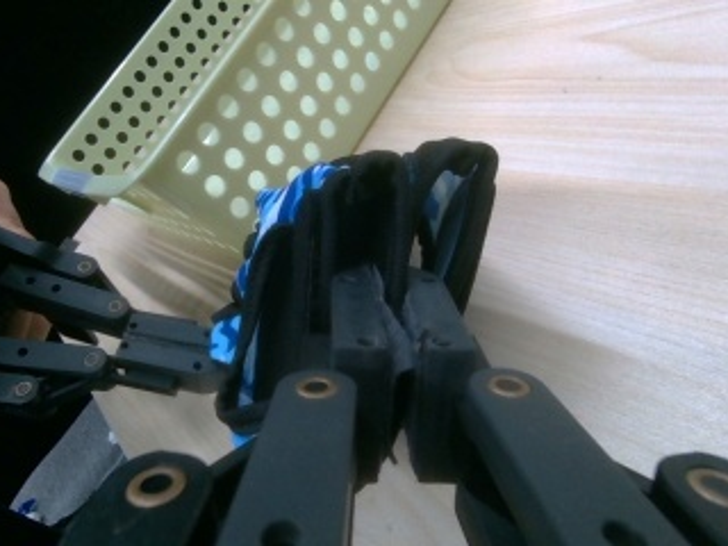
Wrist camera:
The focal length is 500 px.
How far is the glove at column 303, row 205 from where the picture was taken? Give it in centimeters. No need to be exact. Maybe 11 cm.
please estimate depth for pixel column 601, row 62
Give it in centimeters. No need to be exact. Roughly 19 cm.
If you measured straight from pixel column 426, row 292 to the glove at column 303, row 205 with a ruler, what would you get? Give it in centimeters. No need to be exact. It's about 4 cm.
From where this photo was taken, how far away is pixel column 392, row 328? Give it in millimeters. The camera is 88 mm from pixel column 392, row 328.
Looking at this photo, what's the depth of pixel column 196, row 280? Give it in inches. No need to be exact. I'd say 11 in.
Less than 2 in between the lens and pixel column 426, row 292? No
